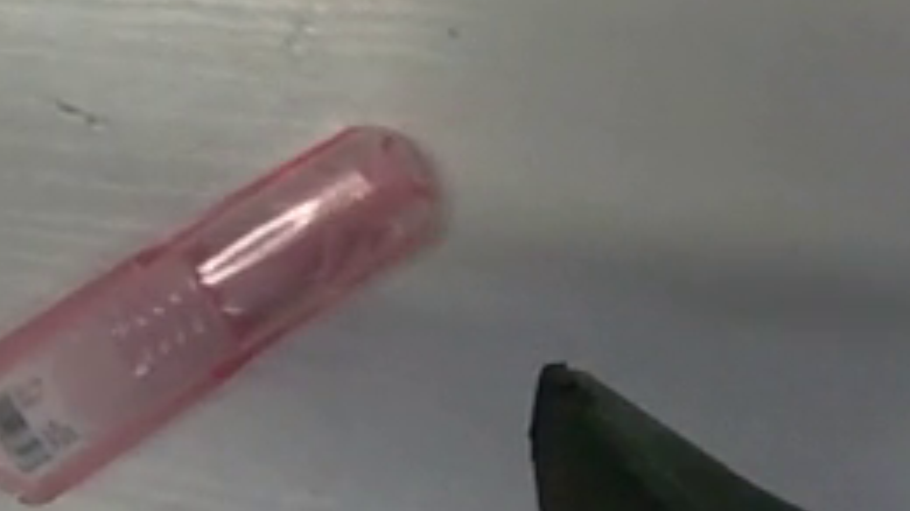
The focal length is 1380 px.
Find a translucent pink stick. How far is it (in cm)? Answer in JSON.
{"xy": [197, 309], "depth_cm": 21.1}
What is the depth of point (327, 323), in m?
0.219
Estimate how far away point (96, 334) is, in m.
0.214
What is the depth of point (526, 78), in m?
0.208
